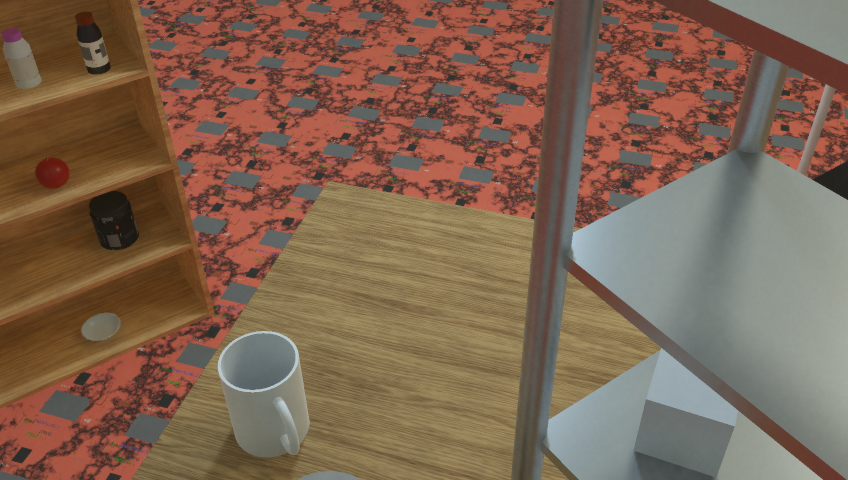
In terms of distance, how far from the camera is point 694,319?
0.404 meters

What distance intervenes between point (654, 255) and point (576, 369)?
0.590 m

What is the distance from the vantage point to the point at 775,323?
40.1 centimetres

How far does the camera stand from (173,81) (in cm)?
287.0

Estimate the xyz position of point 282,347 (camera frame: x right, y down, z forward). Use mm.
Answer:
(-150, 114, 917)

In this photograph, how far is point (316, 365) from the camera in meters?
1.017

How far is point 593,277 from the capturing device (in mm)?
426

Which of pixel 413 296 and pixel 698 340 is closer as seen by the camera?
pixel 698 340

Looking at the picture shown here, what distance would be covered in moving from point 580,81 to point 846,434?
0.182m

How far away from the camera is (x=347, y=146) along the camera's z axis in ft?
8.442

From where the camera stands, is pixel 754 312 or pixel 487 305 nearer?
pixel 754 312

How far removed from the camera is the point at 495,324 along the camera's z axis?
106.3 centimetres

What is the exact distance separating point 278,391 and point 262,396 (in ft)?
0.054

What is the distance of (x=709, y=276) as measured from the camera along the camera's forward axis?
1.395ft

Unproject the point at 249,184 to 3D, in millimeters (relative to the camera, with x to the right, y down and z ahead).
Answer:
(-491, -156, 2439)

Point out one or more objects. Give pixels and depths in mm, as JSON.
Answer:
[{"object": "cube", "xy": [684, 419], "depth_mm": 501}]

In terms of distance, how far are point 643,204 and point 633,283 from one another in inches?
2.50

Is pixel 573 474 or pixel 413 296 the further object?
pixel 413 296
